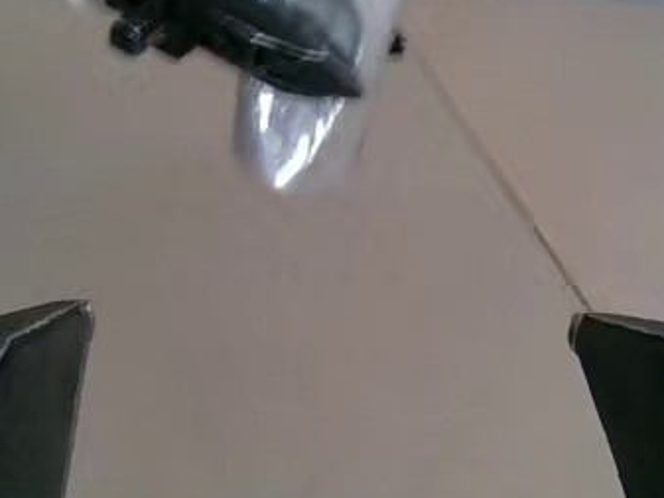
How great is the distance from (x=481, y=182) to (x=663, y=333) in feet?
1.458

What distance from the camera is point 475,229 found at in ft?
1.574

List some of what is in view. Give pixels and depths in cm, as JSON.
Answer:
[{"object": "jar", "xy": [322, 18], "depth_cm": 25.7}]

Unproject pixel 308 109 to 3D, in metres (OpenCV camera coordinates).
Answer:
(-0.009, -0.050, 0.280)

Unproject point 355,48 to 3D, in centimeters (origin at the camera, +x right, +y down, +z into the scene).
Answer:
(0.8, -6.7, 26.3)

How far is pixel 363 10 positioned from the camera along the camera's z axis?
0.257 m

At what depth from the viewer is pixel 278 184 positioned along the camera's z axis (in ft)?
1.002

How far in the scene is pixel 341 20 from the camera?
0.258 m

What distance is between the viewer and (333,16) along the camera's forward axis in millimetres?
257

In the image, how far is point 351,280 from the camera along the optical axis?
413 millimetres

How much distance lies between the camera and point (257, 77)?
0.888 ft

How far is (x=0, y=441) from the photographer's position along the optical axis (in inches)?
2.74
